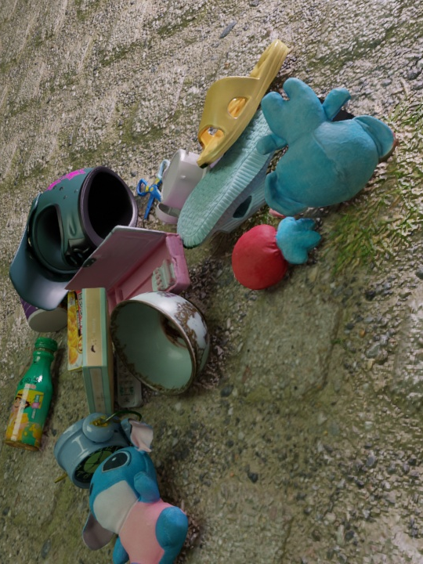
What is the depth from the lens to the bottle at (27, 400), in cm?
135.8
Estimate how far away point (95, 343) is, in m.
1.127
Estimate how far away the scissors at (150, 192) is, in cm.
135.7
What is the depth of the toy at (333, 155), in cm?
96.7
